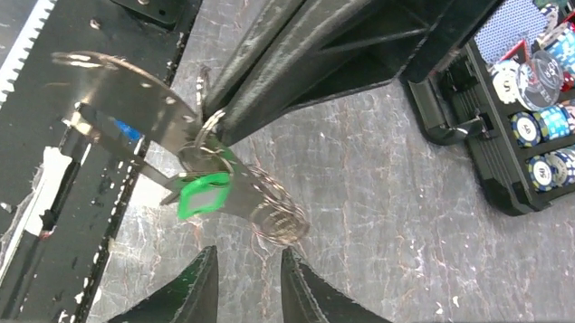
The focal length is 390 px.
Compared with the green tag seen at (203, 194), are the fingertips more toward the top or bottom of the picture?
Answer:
bottom
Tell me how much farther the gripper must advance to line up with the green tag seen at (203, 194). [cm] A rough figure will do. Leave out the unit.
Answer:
1
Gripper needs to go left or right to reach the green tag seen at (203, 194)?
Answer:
left
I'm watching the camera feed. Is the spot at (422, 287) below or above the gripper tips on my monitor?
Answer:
below
